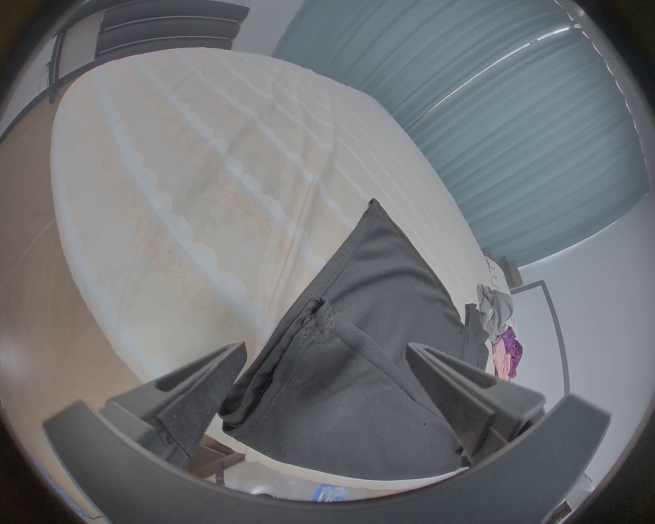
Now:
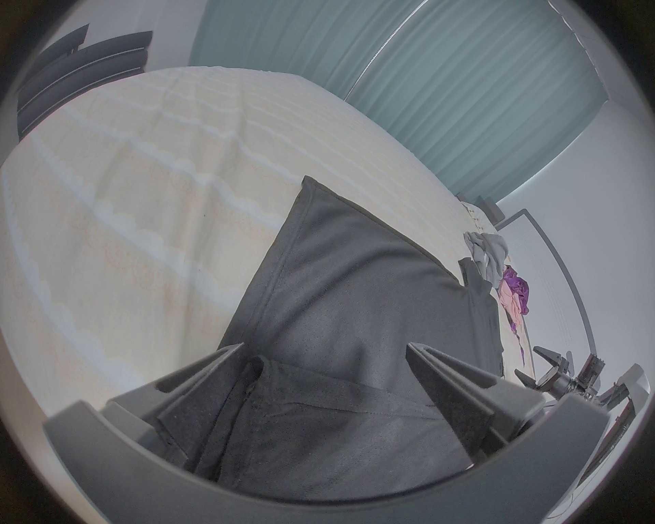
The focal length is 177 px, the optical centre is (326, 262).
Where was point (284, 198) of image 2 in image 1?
[357, 209]
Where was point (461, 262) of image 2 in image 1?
[467, 306]
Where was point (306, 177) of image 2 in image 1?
[374, 199]
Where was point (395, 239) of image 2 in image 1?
[422, 266]
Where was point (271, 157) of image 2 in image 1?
[351, 175]
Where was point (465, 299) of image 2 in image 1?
[461, 336]
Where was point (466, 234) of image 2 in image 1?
[479, 286]
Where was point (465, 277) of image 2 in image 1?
[467, 319]
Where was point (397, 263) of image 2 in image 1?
[419, 283]
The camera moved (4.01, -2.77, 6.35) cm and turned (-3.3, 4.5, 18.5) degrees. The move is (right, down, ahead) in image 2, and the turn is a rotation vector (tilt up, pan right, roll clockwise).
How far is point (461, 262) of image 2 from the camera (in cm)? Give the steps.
Same point in image 1: (467, 306)
Lens distortion: too large to triangulate
Estimated depth ≈ 37.0 cm
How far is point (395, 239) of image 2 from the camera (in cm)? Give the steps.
Same point in image 1: (422, 266)
Lens distortion: too large to triangulate
Estimated depth ≈ 23.1 cm
